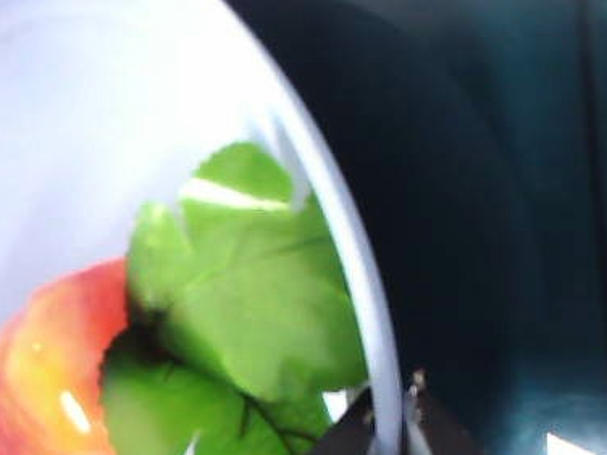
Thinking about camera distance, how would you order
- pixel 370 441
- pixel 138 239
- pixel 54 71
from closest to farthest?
pixel 370 441 → pixel 138 239 → pixel 54 71

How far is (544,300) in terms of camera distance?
0.133 m

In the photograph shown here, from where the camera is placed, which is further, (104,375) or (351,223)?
(104,375)

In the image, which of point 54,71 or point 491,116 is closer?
point 491,116

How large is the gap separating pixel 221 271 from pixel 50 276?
0.084 meters

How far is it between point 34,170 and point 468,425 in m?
0.126

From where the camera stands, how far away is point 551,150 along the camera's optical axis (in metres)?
0.131

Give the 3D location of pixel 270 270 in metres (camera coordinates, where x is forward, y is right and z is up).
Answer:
(0.127, -0.006, -0.007)

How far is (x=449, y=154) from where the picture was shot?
142mm

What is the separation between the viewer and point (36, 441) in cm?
15.4

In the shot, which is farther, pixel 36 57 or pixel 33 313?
pixel 36 57

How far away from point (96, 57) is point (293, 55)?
0.046 meters

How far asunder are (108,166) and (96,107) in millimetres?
14

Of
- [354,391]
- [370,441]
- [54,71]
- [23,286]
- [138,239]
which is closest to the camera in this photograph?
[370,441]

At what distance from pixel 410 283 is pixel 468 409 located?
28mm

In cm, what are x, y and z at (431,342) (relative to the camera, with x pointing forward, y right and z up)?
(14.6, 2.6, -2.4)

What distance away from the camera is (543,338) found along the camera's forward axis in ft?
0.437

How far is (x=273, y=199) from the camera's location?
0.133m

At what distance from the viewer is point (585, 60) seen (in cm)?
12.7

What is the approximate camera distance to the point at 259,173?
13.7 centimetres

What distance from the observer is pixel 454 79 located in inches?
5.52

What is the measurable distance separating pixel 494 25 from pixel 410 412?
0.073 m

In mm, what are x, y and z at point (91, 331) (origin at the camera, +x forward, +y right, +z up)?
(146, -40, -20)
